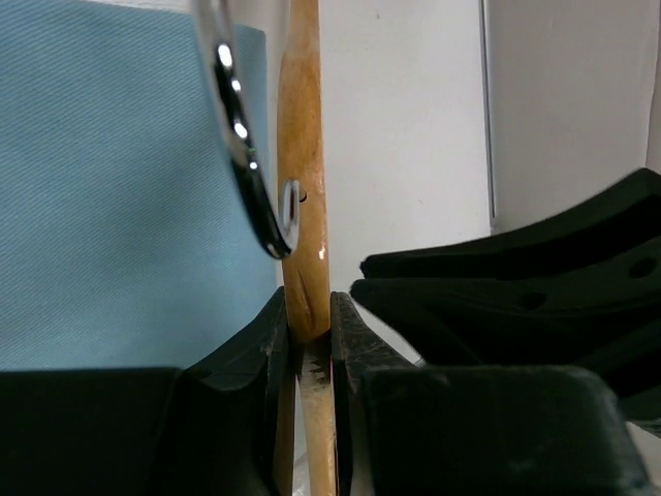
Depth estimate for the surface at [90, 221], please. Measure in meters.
0.17
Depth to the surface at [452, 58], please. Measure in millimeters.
397
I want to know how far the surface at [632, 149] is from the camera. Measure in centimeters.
45
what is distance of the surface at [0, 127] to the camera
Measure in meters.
0.15
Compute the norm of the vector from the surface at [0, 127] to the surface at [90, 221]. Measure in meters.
0.05
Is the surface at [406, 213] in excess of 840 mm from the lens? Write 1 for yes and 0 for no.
0
